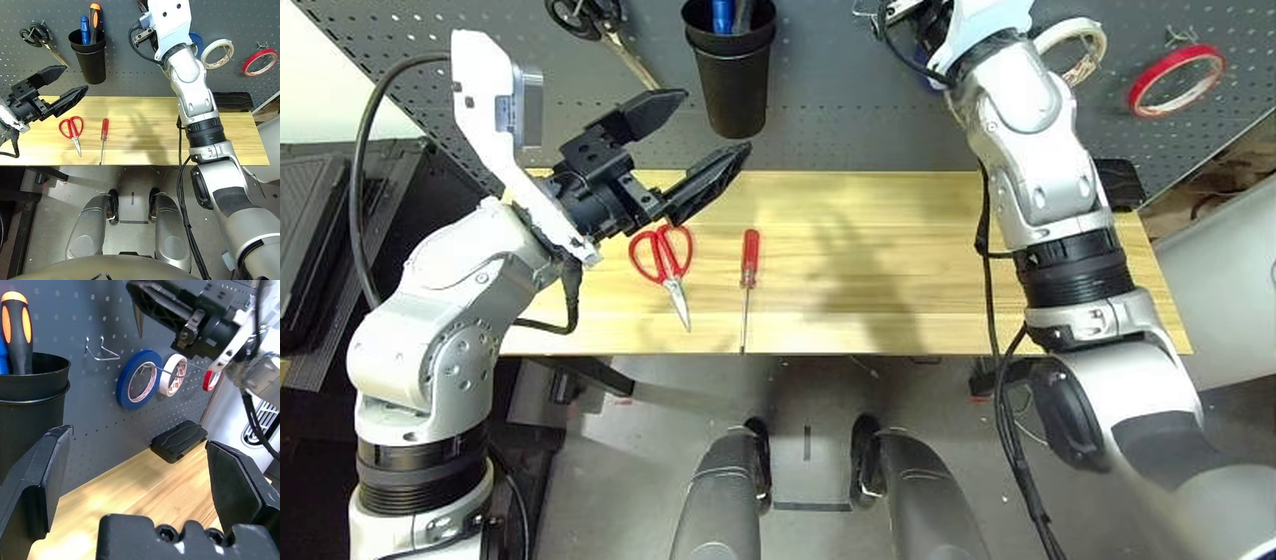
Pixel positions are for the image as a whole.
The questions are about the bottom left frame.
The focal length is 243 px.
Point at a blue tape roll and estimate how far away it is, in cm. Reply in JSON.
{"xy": [140, 381], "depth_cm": 44.5}
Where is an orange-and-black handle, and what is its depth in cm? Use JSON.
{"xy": [16, 330], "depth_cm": 21.3}
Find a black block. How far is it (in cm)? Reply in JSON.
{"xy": [179, 439], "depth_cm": 66.0}
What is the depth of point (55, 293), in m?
0.256
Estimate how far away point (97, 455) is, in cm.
46.7
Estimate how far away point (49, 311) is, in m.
0.261
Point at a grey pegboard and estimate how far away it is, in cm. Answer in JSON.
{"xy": [84, 310], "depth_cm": 29.3}
